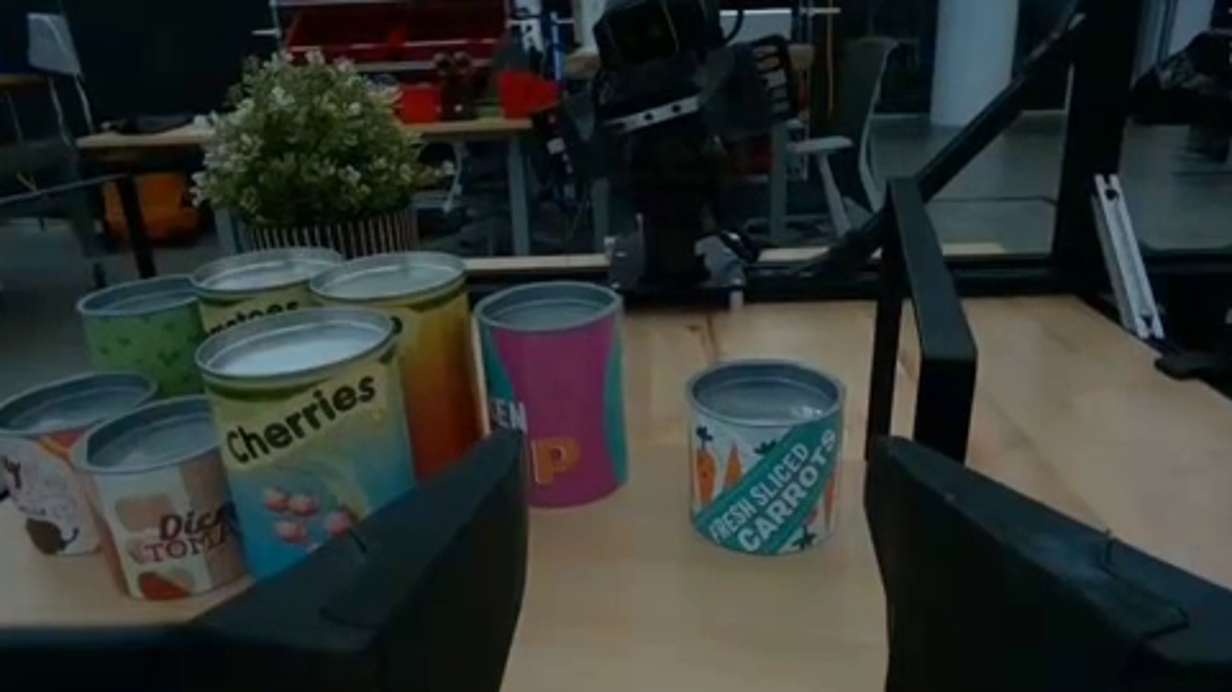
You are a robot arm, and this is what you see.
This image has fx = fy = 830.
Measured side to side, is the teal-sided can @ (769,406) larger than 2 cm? Yes
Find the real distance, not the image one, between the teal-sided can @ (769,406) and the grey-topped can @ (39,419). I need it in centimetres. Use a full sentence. The segment joining the teal-sided can @ (769,406) and the grey-topped can @ (39,419) has a length of 31.0 cm.
